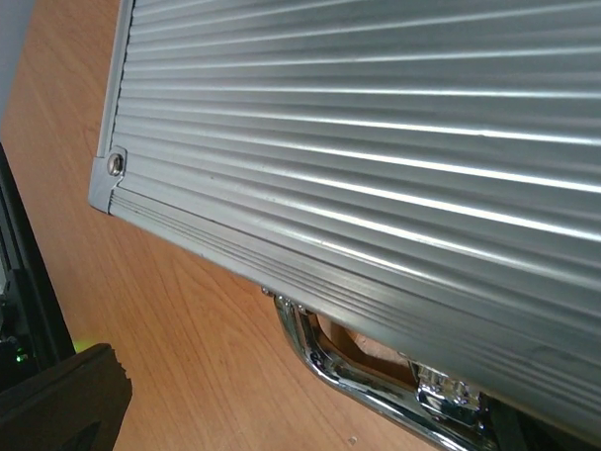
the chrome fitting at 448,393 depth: 0.100 metres
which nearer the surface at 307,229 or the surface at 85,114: the surface at 307,229
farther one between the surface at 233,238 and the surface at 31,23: the surface at 31,23
